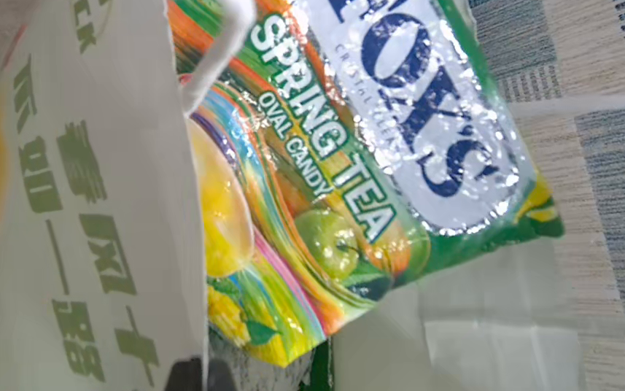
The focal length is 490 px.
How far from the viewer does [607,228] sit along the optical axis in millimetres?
823

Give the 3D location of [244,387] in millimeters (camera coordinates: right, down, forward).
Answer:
(-39, 95, 280)

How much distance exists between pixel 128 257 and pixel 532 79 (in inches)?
34.41

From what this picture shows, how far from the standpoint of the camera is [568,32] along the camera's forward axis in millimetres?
840

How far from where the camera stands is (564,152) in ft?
2.801

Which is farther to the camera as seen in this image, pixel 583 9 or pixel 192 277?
pixel 583 9

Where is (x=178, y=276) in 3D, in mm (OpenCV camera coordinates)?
(-30, 17, 109)

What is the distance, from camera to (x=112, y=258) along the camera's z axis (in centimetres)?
12.7

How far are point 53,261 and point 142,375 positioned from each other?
5.3cm

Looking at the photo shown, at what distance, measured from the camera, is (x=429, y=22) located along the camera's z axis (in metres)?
0.149

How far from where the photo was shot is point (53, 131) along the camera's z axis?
0.467 ft

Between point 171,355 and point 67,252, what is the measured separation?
0.184 ft

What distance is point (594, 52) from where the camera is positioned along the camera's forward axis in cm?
82.0

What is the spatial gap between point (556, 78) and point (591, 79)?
0.044 meters

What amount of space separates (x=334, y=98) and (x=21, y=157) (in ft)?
0.370

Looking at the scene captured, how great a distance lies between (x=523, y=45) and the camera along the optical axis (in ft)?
2.887

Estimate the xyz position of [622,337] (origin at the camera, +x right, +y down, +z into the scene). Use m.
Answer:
(0.406, 0.169, 0.816)

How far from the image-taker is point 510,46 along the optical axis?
891 millimetres
